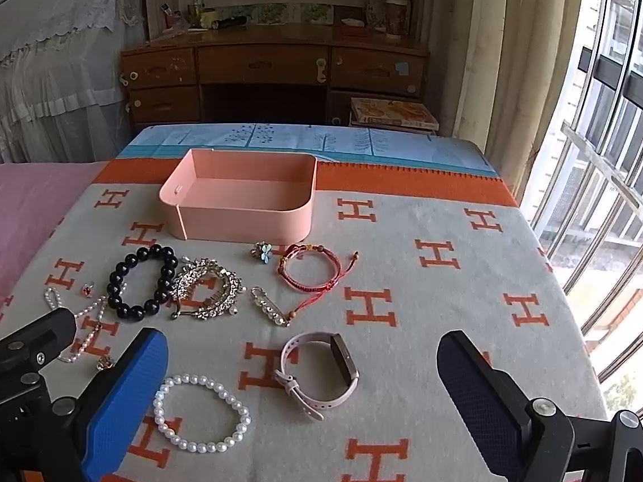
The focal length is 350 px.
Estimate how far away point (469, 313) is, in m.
0.31
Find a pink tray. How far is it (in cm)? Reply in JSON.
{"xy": [218, 193], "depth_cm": 45.5}
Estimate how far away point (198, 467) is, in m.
0.21
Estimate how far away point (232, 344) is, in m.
0.29
